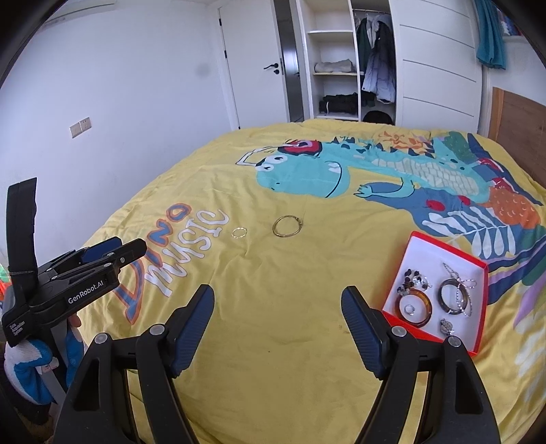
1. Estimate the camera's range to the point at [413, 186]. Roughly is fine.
About 55 cm from the camera.
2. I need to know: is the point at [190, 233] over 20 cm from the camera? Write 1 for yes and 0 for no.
1
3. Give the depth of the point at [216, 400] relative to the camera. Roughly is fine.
22 cm, roughly.
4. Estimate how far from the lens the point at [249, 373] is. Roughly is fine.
Roughly 26 cm from the viewpoint.
